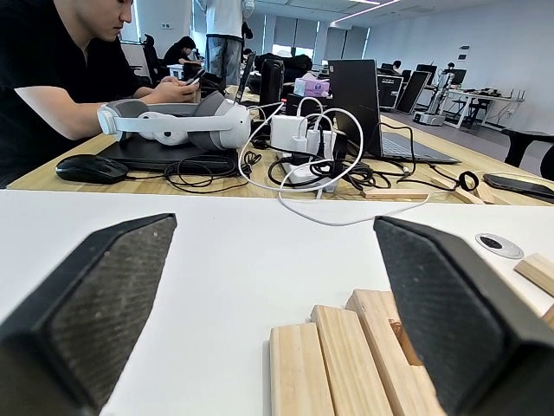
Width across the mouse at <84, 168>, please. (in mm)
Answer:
47
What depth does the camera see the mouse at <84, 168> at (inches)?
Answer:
16.0
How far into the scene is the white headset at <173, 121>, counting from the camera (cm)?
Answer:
47.9
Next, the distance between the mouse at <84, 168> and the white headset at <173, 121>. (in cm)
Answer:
16.4
